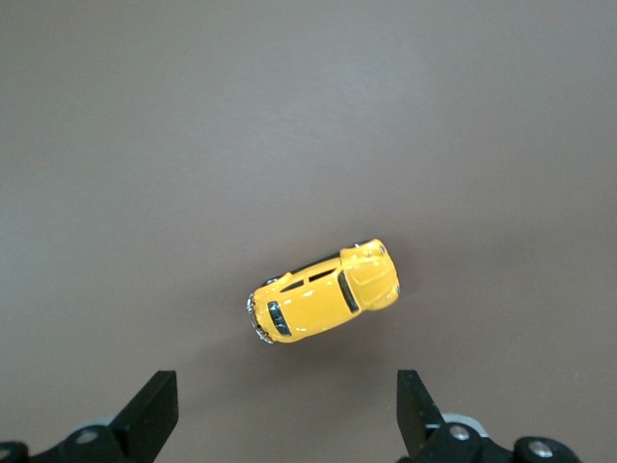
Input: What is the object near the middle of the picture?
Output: A yellow toy car
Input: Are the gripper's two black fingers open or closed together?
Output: Open
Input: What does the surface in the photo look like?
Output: It is a plain, smooth grey surface.
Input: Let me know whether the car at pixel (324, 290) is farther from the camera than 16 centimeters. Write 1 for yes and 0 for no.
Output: 1
